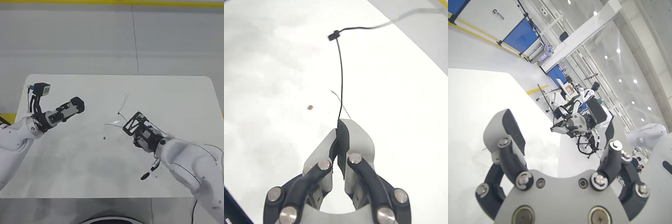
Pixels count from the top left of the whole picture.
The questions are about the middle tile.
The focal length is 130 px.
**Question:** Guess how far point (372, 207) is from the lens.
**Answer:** Roughly 5.8 cm.

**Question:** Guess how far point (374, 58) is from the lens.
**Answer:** Roughly 36.5 cm.

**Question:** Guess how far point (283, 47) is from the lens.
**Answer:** Roughly 35.0 cm.

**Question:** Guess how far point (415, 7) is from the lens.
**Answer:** Roughly 121.2 cm.

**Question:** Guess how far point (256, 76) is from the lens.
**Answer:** Roughly 32.3 cm.

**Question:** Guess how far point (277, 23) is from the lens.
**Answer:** Roughly 36.8 cm.

